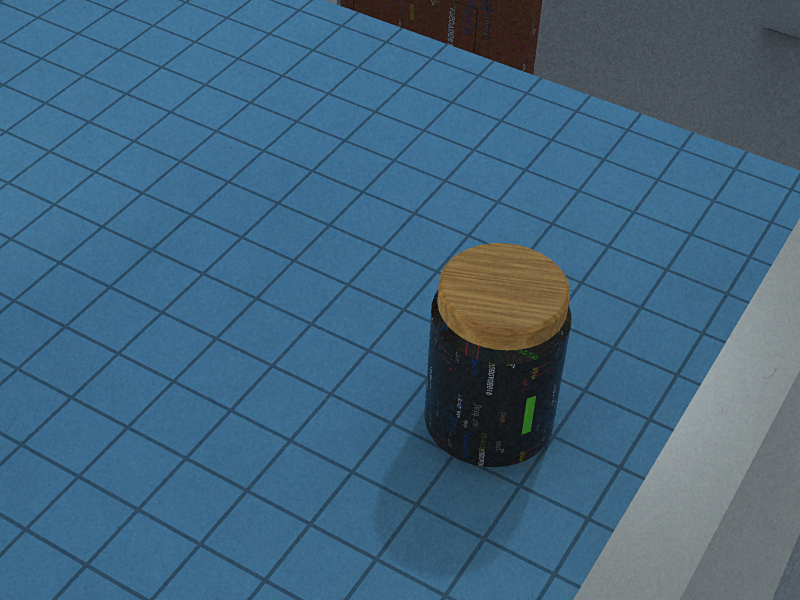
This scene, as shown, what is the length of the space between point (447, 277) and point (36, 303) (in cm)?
27.5

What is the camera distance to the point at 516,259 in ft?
2.18

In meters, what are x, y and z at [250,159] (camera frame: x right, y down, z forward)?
(-0.102, -0.096, 0.886)

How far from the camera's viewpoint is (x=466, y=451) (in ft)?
2.27

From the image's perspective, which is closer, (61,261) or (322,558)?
(322,558)

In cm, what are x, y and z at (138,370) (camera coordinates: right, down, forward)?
(-15.0, 4.0, 74.5)

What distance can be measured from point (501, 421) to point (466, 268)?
0.08 m

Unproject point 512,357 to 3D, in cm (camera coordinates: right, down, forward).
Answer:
(5.5, 2.8, 63.9)

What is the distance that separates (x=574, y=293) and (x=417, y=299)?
9.7 centimetres

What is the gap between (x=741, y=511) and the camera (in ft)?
1.16

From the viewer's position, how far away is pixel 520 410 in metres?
0.67

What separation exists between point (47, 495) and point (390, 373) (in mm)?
201

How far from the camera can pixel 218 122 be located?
0.92 meters

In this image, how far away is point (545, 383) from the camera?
660mm

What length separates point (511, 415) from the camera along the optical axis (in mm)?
666

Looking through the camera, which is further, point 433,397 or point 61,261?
point 61,261

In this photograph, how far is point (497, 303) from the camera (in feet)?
2.10

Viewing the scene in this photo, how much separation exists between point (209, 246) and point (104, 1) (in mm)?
305

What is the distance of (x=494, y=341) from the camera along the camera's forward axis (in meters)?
0.63

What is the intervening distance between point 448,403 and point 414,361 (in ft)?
0.28
